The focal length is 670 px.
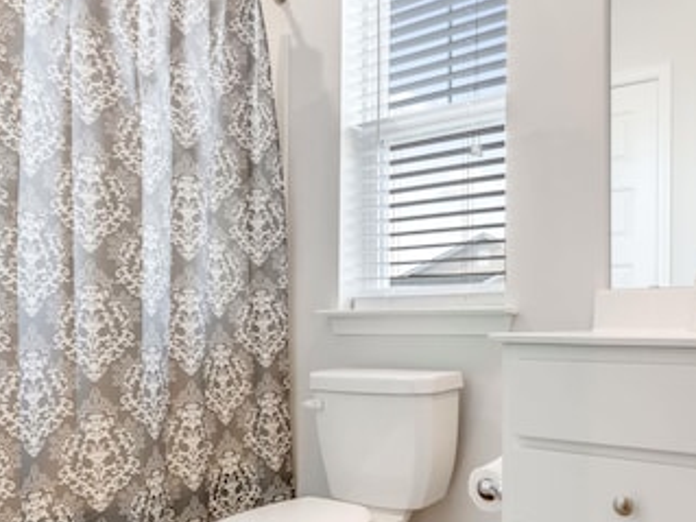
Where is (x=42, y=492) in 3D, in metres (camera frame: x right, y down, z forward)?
(-0.69, 0.53, 1.64)

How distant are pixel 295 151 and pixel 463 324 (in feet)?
2.74

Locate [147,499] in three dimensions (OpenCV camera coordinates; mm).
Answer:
(-505, 616, 1802)

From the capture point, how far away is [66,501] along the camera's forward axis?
1.67 meters

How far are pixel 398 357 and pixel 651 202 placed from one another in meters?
0.81

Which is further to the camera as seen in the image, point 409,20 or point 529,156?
point 409,20

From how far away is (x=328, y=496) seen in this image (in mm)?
2021

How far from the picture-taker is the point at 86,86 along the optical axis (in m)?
1.80

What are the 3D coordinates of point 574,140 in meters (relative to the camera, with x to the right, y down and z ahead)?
(0.55, -0.29, 1.58)

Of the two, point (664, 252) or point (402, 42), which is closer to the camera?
point (664, 252)

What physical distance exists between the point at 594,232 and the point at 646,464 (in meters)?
0.69

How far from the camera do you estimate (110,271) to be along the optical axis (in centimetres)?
180

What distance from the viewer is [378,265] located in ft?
6.74

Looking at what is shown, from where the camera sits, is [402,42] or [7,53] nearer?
[7,53]

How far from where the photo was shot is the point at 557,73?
1615mm

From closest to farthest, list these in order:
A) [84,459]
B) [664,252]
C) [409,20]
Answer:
[664,252] < [84,459] < [409,20]

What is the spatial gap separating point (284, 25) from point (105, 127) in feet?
2.40

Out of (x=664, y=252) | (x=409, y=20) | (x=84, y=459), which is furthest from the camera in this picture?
(x=409, y=20)

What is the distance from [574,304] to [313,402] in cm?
75

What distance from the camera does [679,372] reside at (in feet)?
3.13

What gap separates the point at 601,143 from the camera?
5.04 ft

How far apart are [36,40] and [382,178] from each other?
0.93m

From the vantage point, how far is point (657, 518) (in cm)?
96
